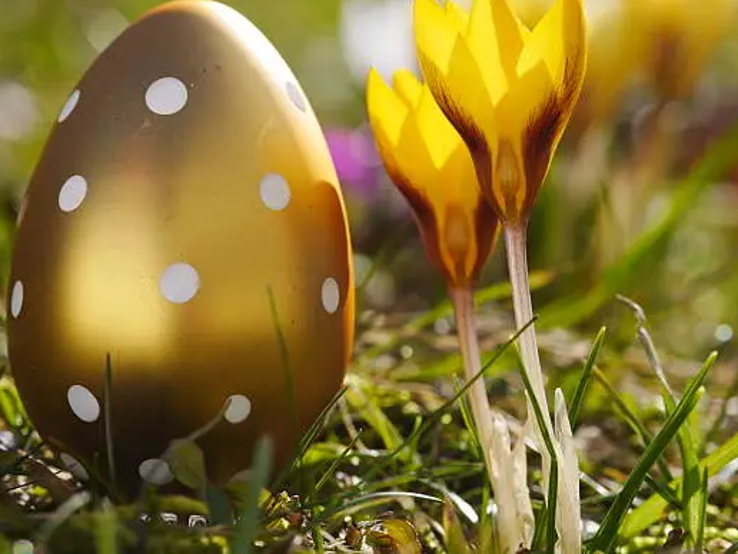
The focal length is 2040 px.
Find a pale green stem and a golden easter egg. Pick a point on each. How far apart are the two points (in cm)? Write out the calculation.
Pale green stem: at (527, 314), depth ≈ 24.7 cm
Golden easter egg: at (179, 256), depth ≈ 25.2 cm
Offset in the image plane ≈ 4.3 cm
Depth offset = 25.2 − 24.7 = 0.5 cm
Total distance = √(offset in the image plane² + depth offset²) = √(4.3² + 0.5²) = 4.3 cm
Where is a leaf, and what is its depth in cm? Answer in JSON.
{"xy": [661, 228], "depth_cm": 34.4}
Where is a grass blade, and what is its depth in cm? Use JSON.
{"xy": [687, 435], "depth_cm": 25.8}
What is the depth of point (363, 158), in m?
0.449
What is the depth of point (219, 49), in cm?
26.4
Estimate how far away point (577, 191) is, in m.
0.401
